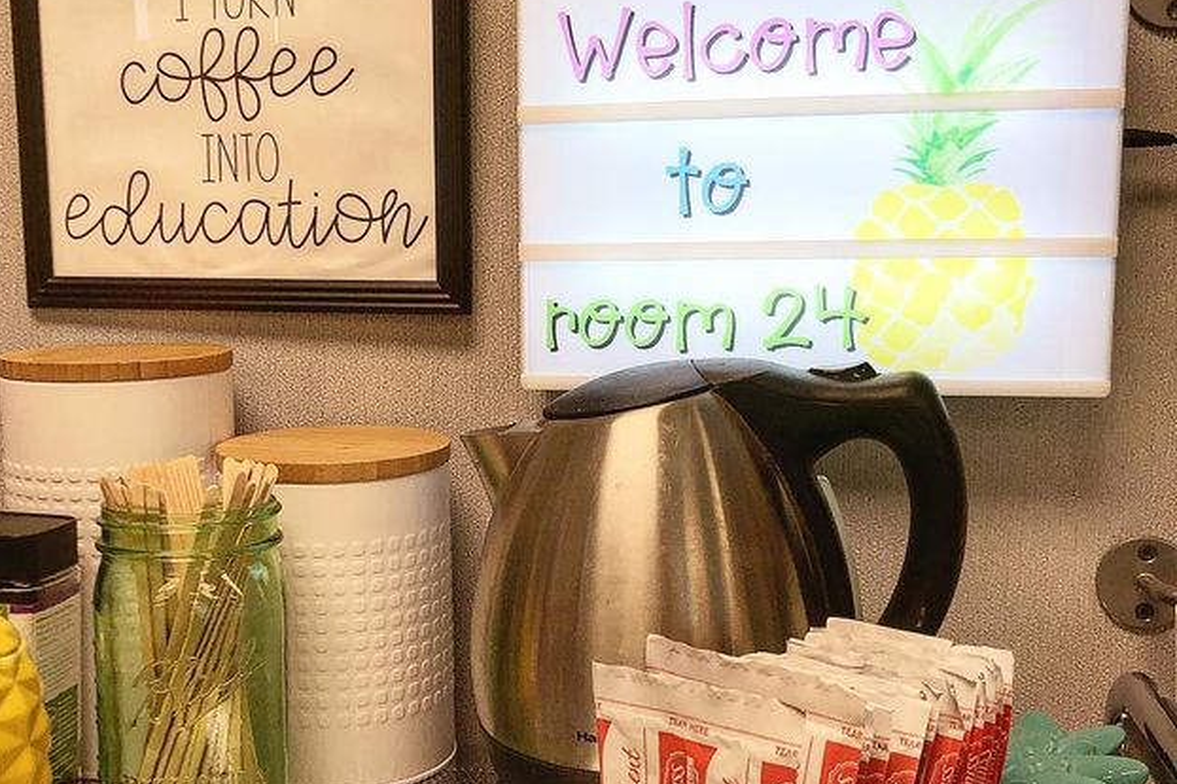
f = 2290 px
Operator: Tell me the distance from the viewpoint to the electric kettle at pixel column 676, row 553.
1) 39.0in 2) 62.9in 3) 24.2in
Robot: 1) 39.0in
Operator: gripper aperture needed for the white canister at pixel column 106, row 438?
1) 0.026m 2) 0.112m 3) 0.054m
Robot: 2) 0.112m
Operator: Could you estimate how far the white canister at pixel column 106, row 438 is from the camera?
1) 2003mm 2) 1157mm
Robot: 2) 1157mm
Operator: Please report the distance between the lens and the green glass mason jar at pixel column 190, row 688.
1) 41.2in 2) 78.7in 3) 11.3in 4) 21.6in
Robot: 1) 41.2in
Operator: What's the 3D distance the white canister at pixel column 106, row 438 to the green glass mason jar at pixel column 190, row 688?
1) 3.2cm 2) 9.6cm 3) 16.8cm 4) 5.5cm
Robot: 3) 16.8cm
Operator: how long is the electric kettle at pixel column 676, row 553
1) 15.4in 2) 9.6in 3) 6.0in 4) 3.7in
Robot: 2) 9.6in
